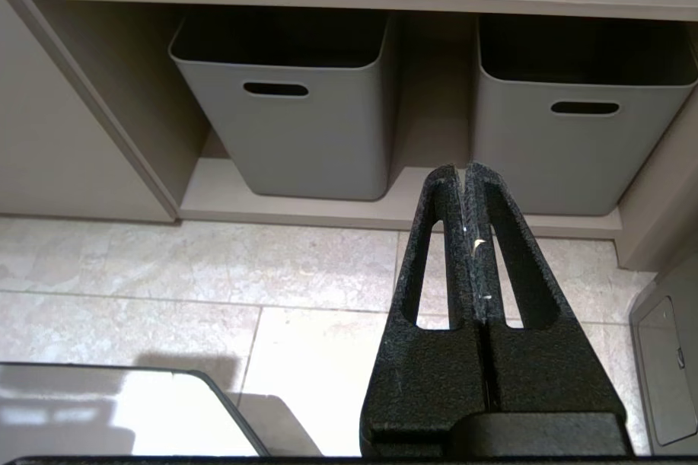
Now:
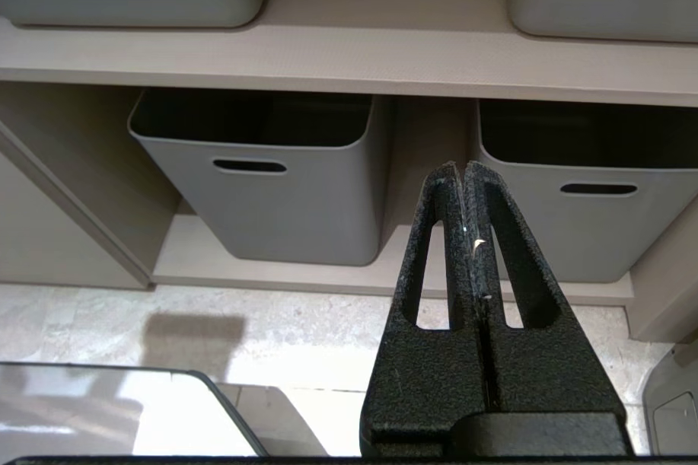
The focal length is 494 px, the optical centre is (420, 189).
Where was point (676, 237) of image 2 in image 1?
[657, 163]
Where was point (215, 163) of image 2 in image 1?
[245, 86]
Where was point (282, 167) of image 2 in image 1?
[305, 90]
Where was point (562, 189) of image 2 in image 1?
[553, 108]
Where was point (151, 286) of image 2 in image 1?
[178, 221]
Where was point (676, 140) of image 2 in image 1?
[656, 72]
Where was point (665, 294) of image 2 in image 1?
[649, 218]
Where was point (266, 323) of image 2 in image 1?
[283, 253]
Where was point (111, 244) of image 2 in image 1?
[146, 173]
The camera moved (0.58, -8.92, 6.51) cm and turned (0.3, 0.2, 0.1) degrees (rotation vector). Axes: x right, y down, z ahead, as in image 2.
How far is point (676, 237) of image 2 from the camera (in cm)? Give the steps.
Match in image 1: (657, 163)
Lens distortion: small
Corrected for the turn = (657, 163) rotated by (-0.3, -0.2, -0.1) degrees = (655, 165)
Parallax in y = 165 − 237 = -72 px
Pixels from centre = 165 − 189 = -24 px
Depth = (focal length × move down − pixels from centre × move ahead) / parallax = (494 × (-8.92) − (-24) × 6.51) / (-72) = (-4406.48 − (-156.24)) / (-72) = -4250.24 / (-72) = 59.0 cm
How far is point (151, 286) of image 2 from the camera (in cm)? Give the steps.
Match in image 1: (178, 221)
Lens distortion: small
Corrected for the turn = (178, 221) rotated by (-0.3, -0.2, -0.1) degrees = (176, 224)
Parallax in y = 224 − 286 = -62 px
Pixels from centre = 224 − 189 = 35 px
Depth = (focal length × move down − pixels from centre × move ahead) / parallax = (494 × (-8.92) − 35 × 6.51) / (-62) = (-4406.48 − 227.85) / (-62) = -4634.33 / (-62) = 74.7 cm
